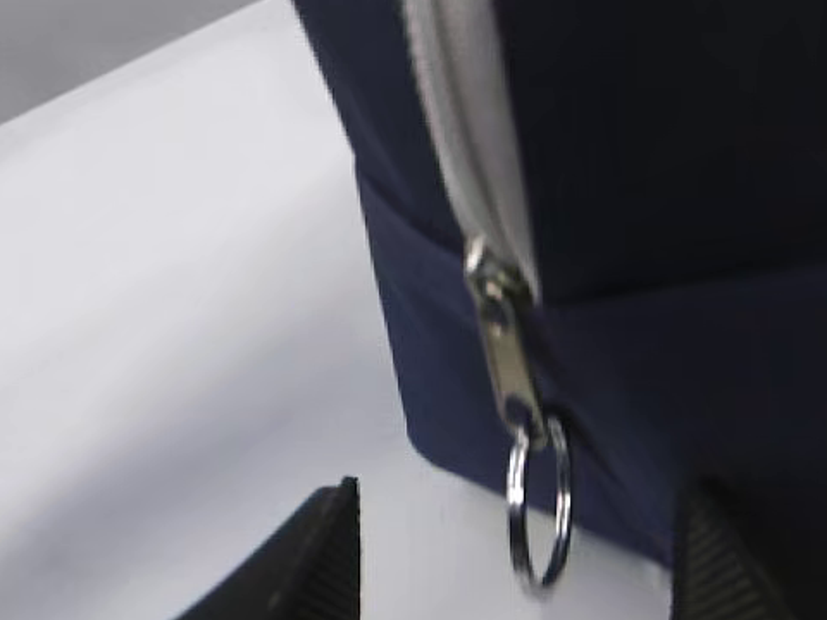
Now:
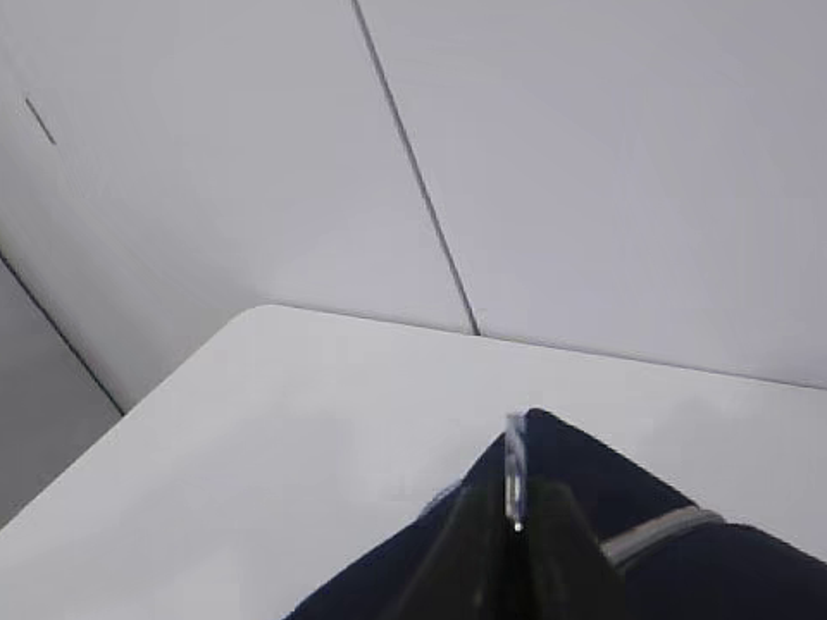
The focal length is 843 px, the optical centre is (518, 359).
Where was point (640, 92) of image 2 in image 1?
out of view
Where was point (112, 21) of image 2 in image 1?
out of view
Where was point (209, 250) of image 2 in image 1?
out of view
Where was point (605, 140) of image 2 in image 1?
out of view
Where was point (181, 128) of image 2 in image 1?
out of view
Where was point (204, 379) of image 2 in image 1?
out of view
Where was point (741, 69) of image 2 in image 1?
out of view
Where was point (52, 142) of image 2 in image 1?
out of view
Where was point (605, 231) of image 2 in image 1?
out of view
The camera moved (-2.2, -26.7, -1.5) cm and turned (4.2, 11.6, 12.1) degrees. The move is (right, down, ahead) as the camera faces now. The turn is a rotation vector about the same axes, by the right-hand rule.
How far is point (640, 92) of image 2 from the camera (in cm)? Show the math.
Match in image 1: out of view, so can't triangulate
Estimated depth ≈ 44.4 cm
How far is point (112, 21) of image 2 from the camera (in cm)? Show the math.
Match in image 1: out of view, so can't triangulate
Estimated depth ≈ 62.2 cm
